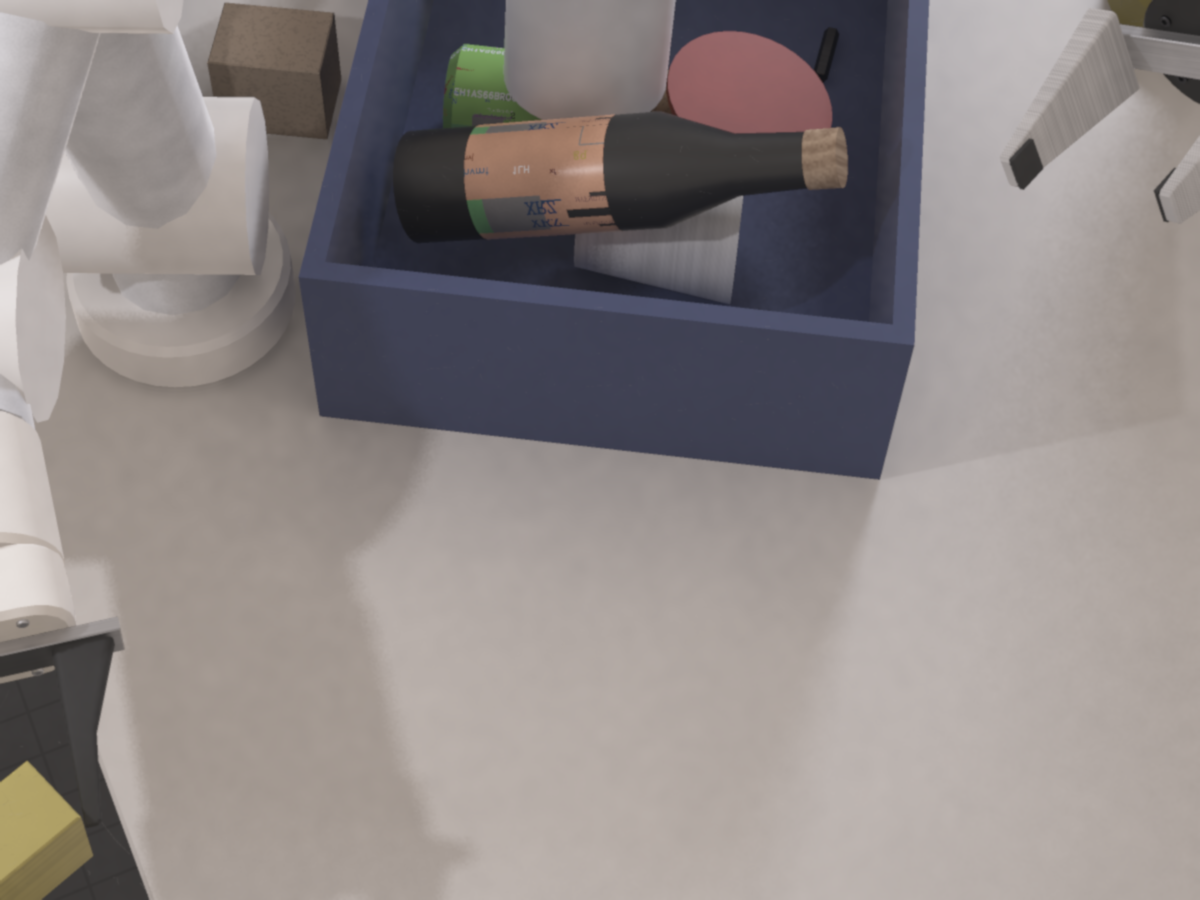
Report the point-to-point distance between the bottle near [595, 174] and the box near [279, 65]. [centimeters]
23.1 cm.
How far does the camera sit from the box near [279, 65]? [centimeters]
118.0 cm.
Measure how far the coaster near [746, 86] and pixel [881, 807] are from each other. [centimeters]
40.5 cm.
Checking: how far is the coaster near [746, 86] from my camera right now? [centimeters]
115.4 cm.
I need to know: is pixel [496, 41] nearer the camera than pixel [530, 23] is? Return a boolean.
False
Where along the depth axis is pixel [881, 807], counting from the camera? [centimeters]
100.2 cm.
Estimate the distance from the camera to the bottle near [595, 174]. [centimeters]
105.6 cm.
